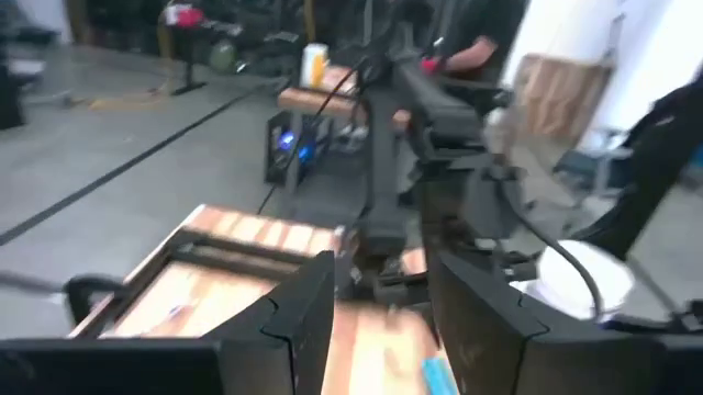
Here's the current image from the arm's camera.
[INFO] more remote of the surface at (180, 32) and the surface at (118, 267): the surface at (180, 32)
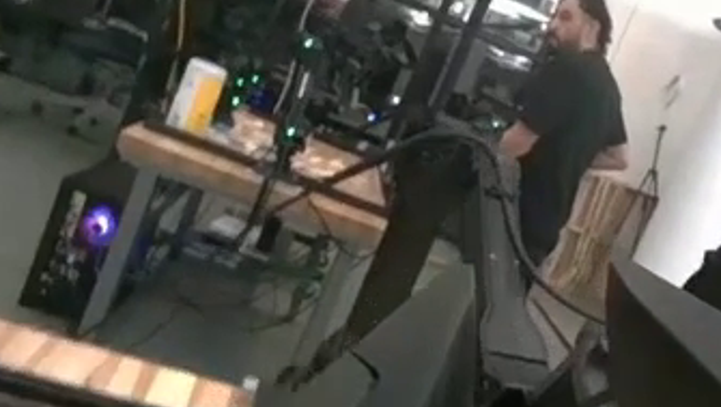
[INFO] more remote of the surface at (162, 72) and the surface at (257, 147): the surface at (162, 72)
